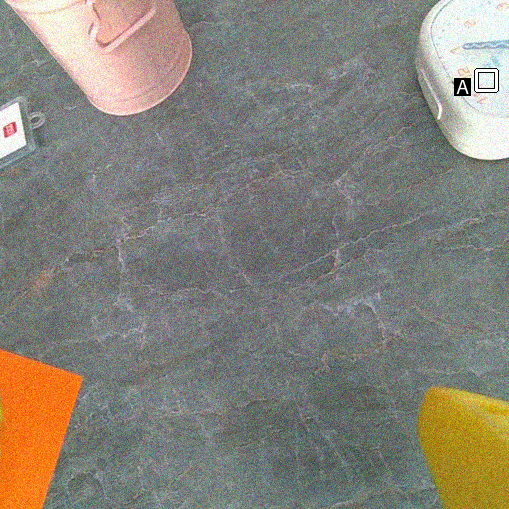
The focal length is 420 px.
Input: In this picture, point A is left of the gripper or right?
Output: Right.
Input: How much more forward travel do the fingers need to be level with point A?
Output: 15.8 cm.
